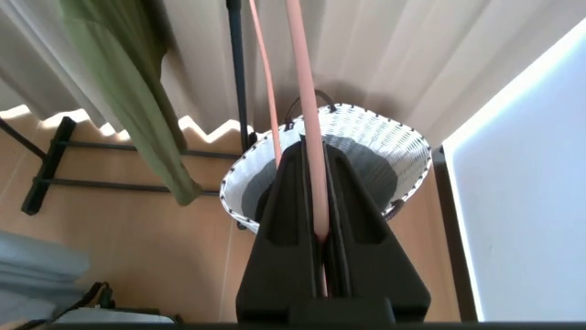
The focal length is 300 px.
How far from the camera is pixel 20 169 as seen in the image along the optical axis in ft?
3.595

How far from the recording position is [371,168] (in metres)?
0.997

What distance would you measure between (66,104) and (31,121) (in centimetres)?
18.4

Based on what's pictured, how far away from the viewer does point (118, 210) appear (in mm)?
1081

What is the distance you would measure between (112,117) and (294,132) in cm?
76.7

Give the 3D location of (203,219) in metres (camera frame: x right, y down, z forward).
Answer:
(-0.325, 0.195, 1.100)

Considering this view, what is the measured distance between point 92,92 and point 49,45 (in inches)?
7.61

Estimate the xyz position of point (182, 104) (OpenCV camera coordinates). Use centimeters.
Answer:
(-39.4, -22.3, 107.2)

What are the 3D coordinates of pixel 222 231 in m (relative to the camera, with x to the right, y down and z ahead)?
(-0.253, 0.237, 1.091)

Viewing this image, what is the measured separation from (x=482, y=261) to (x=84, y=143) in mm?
1541

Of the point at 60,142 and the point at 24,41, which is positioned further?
the point at 60,142

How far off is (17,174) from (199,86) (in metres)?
0.770

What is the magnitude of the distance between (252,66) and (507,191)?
883 mm

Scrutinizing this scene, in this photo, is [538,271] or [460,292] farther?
[460,292]

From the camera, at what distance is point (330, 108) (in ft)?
2.625

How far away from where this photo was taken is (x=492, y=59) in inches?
33.04

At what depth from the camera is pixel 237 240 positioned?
108.5 cm

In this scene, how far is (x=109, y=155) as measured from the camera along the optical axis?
1171 mm

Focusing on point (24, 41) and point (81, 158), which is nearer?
point (24, 41)

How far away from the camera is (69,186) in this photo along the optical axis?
1.095 m

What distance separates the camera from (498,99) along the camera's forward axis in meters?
0.986
